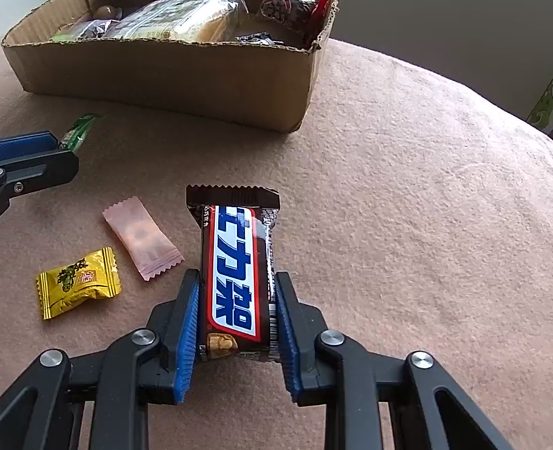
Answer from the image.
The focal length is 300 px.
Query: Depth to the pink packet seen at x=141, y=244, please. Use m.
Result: 0.138 metres.
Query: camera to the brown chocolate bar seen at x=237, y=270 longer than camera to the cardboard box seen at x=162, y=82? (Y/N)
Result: N.
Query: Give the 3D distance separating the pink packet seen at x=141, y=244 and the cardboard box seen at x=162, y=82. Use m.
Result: 0.097 metres.
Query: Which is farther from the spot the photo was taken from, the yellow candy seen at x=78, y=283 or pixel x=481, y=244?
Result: Pixel x=481, y=244.
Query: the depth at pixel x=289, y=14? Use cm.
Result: 20.0 centimetres.
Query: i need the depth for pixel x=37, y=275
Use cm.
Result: 12.3 centimetres.
